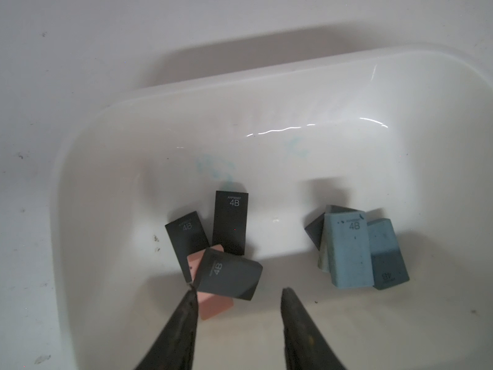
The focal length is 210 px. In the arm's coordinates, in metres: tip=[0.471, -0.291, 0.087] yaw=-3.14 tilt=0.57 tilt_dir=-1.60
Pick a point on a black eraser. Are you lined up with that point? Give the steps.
Black eraser: pixel (185, 232)
Where the gripper would land: (236, 268)
Error right in the image: about -0.038 m
Error up in the image: about 0.020 m
Image right, in the arm's axes = (cos(yaw), sin(yaw)) = (cos(-3.14), sin(-3.14)) = (-1.000, -0.002)
Image up, in the arm's axes = (-sin(yaw), cos(yaw)) = (0.002, -1.000)
Move = error right * image right + error up * image up = -0.038 * (-1.000, -0.002) + 0.020 * (0.002, -1.000) = (0.038, -0.020) m
New position = tip + move = (0.471, -0.291) + (0.038, -0.020) = (0.509, -0.311) m
Distance to move = sqrt(0.038^2 + (-0.020)^2) = 0.043 m
Lined up (within 0.02 m)? 0.043 >= 0.02, so no
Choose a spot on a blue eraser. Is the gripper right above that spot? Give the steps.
Blue eraser: pixel (389, 267)
Where the gripper would land: (236, 268)
Error right in the image: about 0.114 m
Error up in the image: about -0.005 m
Image right, in the arm's axes = (cos(yaw), sin(yaw)) = (cos(-3.14), sin(-3.14)) = (-1.000, -0.002)
Image up, in the arm's axes = (-sin(yaw), cos(yaw)) = (0.002, -1.000)
Move = error right * image right + error up * image up = 0.114 * (-1.000, -0.002) + (-0.005) * (0.002, -1.000) = (-0.114, 0.005) m
New position = tip + move = (0.471, -0.291) + (-0.114, 0.005) = (0.357, -0.286) m
Distance to move = sqrt((-0.114)^2 + 0.005^2) = 0.114 m
Lined up (within 0.02 m)? 0.114 >= 0.02, so no
